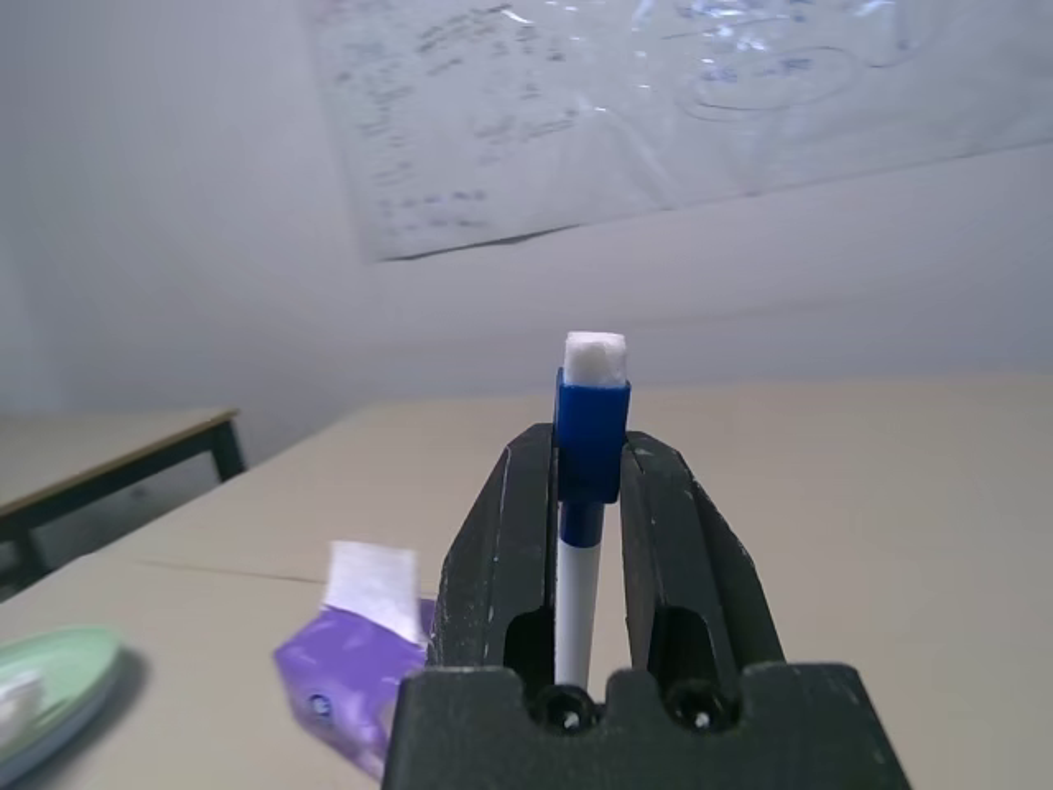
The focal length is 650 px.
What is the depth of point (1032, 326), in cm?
110.1
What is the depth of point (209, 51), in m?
1.56
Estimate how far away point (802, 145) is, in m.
1.14
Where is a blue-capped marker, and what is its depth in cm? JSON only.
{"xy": [594, 382], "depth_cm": 11.3}
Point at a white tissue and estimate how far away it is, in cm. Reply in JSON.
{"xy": [371, 585], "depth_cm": 41.4}
